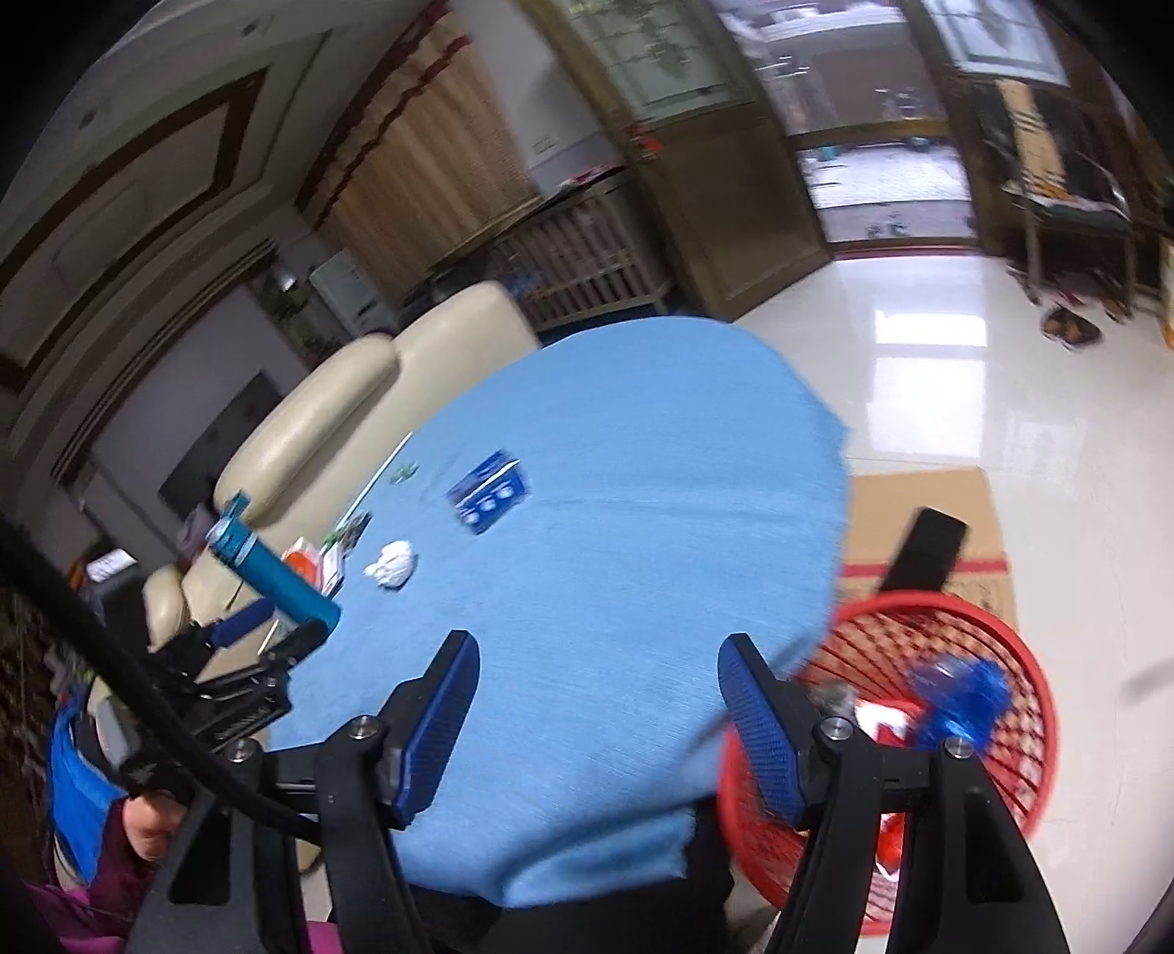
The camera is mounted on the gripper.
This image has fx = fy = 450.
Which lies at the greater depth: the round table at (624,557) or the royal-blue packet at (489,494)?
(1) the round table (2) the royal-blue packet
2
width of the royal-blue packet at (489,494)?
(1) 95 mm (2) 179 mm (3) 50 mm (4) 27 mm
1
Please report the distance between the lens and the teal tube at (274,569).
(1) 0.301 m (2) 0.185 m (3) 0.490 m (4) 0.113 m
3
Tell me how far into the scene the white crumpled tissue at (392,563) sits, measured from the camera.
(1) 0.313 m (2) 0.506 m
2
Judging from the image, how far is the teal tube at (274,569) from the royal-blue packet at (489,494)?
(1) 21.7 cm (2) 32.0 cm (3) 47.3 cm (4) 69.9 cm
2
